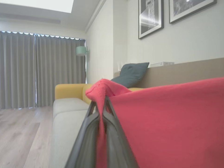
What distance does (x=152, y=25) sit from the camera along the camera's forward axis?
1.503 meters

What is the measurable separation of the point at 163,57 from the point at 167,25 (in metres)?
0.358

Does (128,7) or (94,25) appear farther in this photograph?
(94,25)

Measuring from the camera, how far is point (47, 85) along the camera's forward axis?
3161mm

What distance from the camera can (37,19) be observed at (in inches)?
111.61

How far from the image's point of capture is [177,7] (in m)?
1.210

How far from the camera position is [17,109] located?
2657mm

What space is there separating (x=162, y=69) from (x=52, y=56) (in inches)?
124.32

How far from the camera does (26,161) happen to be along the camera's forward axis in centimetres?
92.4

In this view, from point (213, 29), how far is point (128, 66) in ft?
2.507

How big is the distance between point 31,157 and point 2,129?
1034 millimetres

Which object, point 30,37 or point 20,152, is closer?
point 20,152

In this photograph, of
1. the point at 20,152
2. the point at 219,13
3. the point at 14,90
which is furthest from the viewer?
the point at 14,90

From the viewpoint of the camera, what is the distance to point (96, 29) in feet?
8.841

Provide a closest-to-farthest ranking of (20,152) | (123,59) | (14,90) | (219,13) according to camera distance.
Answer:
(219,13) < (20,152) < (123,59) < (14,90)

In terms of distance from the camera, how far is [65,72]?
3.383m

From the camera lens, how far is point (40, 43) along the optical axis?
10.096 ft

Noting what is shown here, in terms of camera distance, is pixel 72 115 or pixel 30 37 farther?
pixel 30 37

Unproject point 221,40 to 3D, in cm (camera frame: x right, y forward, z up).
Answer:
(82.7, 91.9, 32.8)

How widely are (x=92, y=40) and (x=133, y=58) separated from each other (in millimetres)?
1531

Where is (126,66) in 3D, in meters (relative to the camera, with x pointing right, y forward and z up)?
(0.167, 1.411, 0.211)

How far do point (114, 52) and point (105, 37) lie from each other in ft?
1.681

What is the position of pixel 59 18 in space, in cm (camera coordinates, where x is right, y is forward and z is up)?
(-136.1, 288.0, 171.3)
